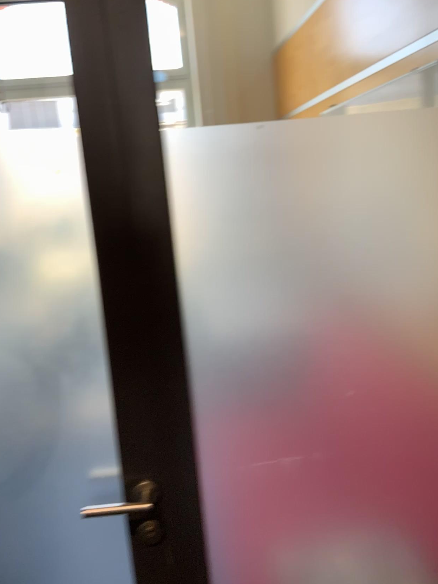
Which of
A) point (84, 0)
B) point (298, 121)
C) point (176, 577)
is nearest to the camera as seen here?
point (84, 0)

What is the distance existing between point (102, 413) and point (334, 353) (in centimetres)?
49

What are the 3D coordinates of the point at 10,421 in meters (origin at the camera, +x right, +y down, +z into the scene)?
(-0.42, 0.26, 1.16)

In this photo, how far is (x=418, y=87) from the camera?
2187 millimetres

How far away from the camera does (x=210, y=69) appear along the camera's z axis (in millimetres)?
4659

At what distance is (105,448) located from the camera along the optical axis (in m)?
1.19

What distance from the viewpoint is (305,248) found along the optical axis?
1.14 m

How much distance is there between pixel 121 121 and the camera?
1034 mm

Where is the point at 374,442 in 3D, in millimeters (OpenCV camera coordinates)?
(335, 325, 1228)

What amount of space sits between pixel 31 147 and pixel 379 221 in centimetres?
70

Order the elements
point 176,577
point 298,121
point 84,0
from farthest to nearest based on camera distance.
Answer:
point 176,577, point 298,121, point 84,0

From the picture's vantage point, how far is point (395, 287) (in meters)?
1.17

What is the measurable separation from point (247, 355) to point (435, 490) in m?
0.54

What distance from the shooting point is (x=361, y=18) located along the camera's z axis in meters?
2.68

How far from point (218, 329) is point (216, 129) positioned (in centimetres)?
40

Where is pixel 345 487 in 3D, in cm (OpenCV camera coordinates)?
(27, 42, 124)

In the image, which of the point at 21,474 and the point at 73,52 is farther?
the point at 21,474

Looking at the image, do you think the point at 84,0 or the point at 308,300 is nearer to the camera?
the point at 84,0

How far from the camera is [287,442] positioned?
120 centimetres

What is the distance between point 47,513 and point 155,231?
2.06ft

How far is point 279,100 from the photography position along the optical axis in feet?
14.5

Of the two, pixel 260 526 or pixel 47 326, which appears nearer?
pixel 47 326

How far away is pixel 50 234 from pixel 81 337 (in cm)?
21
